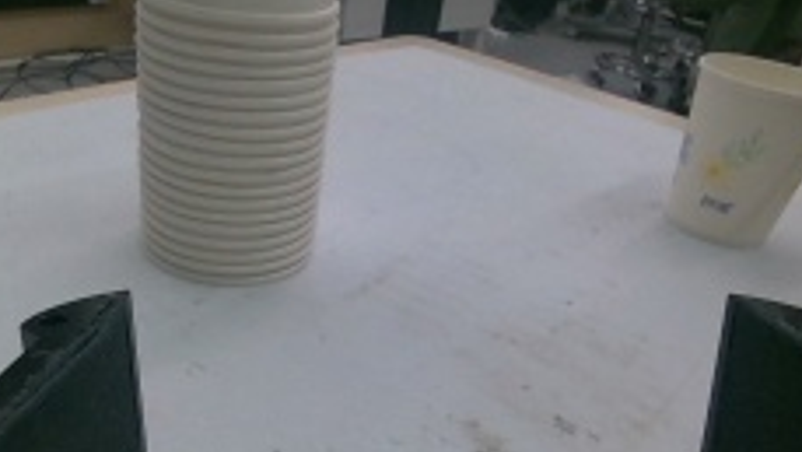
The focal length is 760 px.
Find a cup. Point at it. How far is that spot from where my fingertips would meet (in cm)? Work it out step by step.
Where the fingertips would meet: pixel (422, 378), depth ≈ 11.4 cm
Cup: pixel (768, 110), depth ≈ 34.5 cm
Forward = object depth − fingertip depth = 34.5 − 11.4 = 23.1 cm
Right of the fingertips ≈ 17.8 cm
Down from the fingertips ≈ -10.7 cm
Straight-line distance = √(forward² + right² + down²) = √(23.1² + 17.8² + (-10.7)²) = 31.1 cm
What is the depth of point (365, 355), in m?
0.268
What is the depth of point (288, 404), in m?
0.241
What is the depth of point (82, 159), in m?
0.377
